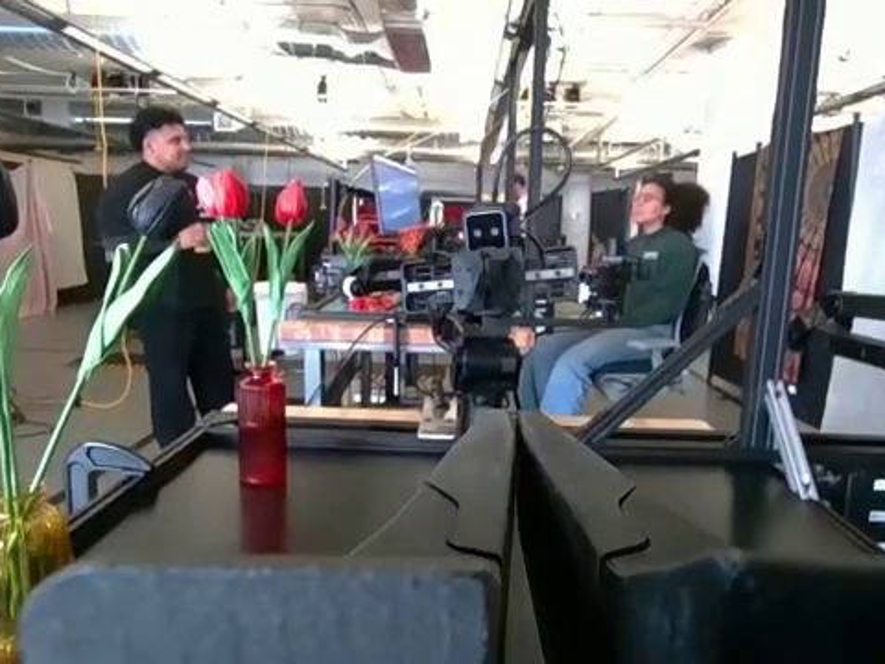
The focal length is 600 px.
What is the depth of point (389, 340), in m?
1.822
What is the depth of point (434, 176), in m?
4.906
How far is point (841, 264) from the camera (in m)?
2.987
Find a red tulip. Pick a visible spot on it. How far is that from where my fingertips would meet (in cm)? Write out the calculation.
Where the fingertips would meet: pixel (518, 441), depth ≈ 11.0 cm
Red tulip: pixel (224, 196), depth ≈ 55.9 cm
Ahead = object depth - fingertip depth = 55.9 - 11.0 = 44.9 cm
Right of the fingertips ≈ -23.5 cm
Down from the fingertips ≈ -15.1 cm
Straight-line distance = sqrt(ahead^2 + right^2 + down^2) = sqrt(44.9^2 + (-23.5)^2 + (-15.1)^2) = 52.9 cm
